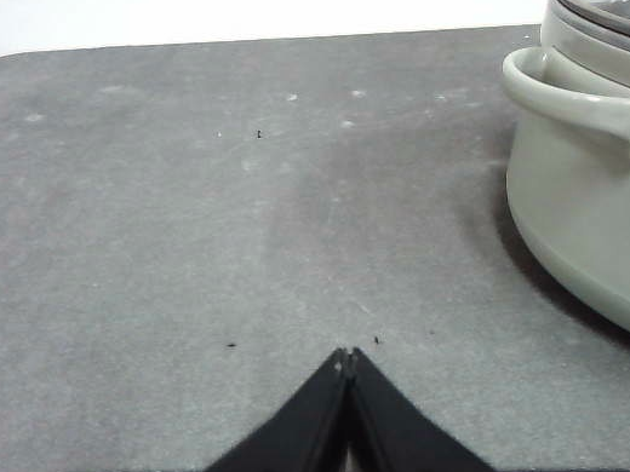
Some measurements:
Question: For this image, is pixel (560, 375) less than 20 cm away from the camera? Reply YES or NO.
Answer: NO

